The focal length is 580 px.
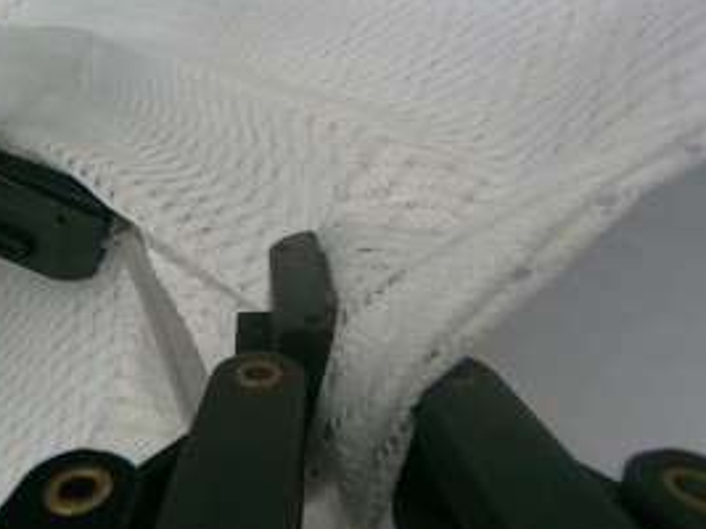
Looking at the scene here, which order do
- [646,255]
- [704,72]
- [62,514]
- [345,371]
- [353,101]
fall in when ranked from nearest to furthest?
[62,514], [345,371], [704,72], [646,255], [353,101]

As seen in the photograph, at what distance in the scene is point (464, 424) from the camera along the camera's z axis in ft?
0.21

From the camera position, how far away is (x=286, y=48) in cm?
18.3

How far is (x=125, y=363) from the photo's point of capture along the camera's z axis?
0.16 meters

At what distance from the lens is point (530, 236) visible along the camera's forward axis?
0.296 feet

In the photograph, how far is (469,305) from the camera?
82 mm

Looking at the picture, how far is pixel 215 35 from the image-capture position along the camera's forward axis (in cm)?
20.3

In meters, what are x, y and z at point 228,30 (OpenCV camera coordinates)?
(-0.045, -0.085, 0.201)

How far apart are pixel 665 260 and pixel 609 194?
1.55 inches

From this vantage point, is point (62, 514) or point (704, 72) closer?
point (62, 514)

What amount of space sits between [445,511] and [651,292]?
0.262 feet

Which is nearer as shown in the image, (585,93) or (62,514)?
(62,514)

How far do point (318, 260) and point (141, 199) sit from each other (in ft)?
0.26

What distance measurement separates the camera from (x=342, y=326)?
3.29 inches

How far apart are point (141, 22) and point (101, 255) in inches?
4.91

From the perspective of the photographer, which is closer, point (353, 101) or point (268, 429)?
point (268, 429)

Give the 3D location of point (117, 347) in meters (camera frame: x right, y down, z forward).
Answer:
(-0.069, 0.025, 0.163)

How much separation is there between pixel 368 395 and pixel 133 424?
103 mm

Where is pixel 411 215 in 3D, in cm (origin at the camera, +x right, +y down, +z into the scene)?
(1.0, -0.9, 11.0)

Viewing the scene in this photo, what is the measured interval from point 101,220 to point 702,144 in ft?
0.45

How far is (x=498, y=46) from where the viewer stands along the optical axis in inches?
5.60

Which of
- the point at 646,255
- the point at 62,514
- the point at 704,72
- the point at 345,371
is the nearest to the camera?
the point at 62,514

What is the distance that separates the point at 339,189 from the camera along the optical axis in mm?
132
